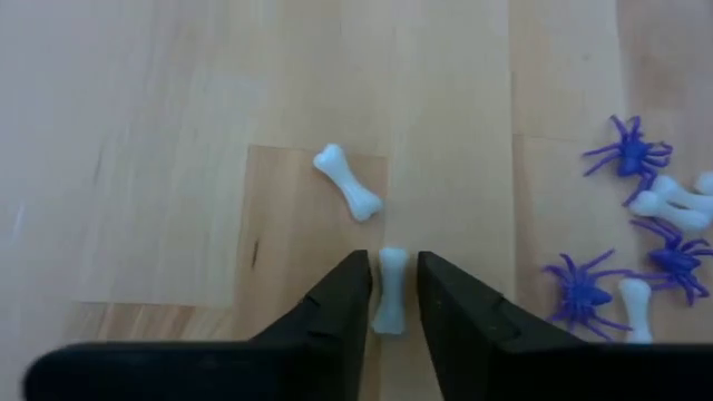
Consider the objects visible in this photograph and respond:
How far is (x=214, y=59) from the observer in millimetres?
111

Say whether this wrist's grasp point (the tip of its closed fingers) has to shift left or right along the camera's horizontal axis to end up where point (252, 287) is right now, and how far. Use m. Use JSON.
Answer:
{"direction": "left", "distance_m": 0.041}

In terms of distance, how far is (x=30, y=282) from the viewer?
0.095 m

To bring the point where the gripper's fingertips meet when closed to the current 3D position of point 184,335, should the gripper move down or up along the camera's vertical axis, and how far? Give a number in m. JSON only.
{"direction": "down", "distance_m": 0.017}

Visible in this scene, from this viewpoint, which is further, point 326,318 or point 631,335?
point 631,335

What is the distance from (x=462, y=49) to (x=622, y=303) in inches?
3.96

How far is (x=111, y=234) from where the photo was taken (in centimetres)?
10.0

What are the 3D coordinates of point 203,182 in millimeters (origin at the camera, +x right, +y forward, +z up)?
(-46, 105, 6)

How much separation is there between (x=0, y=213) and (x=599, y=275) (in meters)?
0.180

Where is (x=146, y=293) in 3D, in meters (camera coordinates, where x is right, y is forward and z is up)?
(-0.059, 0.099, -0.025)

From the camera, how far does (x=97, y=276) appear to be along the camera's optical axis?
9.8 cm

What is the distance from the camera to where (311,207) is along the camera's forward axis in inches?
4.29

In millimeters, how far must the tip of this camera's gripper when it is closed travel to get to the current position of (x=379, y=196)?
22

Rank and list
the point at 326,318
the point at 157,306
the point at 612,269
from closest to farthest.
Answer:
the point at 326,318, the point at 157,306, the point at 612,269

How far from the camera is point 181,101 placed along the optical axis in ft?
0.353

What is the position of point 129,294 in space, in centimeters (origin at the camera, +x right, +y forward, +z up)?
(-6.3, 9.8, -2.5)

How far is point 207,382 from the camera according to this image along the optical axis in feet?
0.118

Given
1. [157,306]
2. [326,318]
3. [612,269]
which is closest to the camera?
[326,318]

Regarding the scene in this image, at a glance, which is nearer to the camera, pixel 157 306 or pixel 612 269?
pixel 157 306

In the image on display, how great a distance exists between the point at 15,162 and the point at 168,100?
0.143ft

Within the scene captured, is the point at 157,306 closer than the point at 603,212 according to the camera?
Yes

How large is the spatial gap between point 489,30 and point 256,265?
0.367 ft

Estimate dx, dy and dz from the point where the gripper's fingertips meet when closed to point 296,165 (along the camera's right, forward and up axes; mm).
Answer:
(-29, 1, 31)

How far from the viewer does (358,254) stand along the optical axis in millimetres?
103

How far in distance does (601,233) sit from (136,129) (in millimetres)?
152

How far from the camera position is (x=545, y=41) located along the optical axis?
5.11 inches

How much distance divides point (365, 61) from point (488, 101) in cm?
4.4
